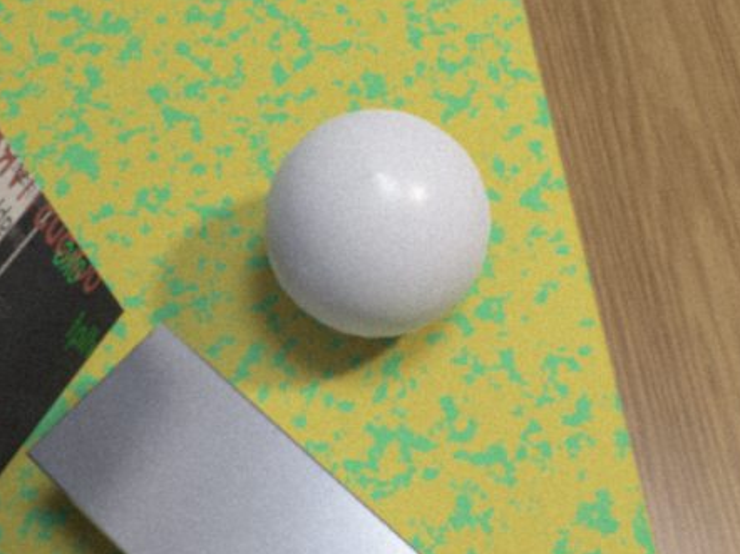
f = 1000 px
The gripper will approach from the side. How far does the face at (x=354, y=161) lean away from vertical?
81°
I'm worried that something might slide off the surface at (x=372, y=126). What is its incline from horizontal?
29°
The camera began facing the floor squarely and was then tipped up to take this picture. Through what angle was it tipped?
23°
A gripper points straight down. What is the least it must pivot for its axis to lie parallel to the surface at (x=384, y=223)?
66°
